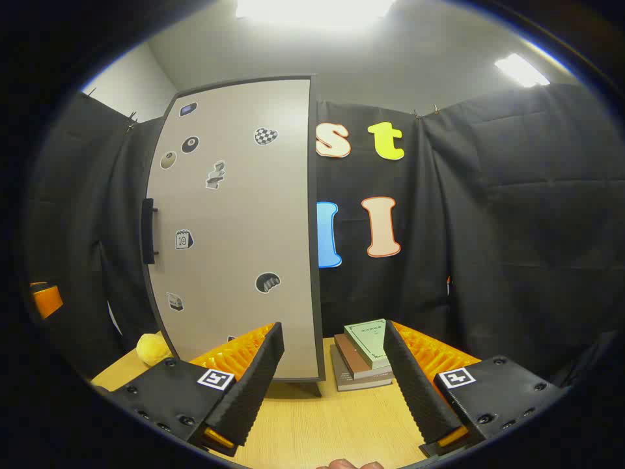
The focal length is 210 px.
Query: distance the spot at (x=329, y=152) and the spot at (x=498, y=202)
(Unit: cm)
Result: Best guess: 89.0 cm.
Query: Are the camera and the spot at (x=409, y=296) separated by more than 190 cm?
Result: no
Query: Estimate the camera's range to the spot at (x=498, y=202). (Unit: cm)
Result: Somewhere near 53.3 cm.
Query: Let me know the depth of the spot at (x=495, y=275). (Unit: cm)
Result: Around 53.5 cm.
Query: farther from camera: the spot at (x=473, y=119) or the spot at (x=303, y=223)?
Result: The spot at (x=473, y=119) lies farther out.
Query: Could you figure out which of the spot at (x=329, y=152) and the spot at (x=293, y=299) is farther away?
Result: Farther: the spot at (x=329, y=152)
Query: Distance between the spot at (x=293, y=299) and the spot at (x=409, y=296) please
(Unit: cm)
Result: Close to 71.7 cm.
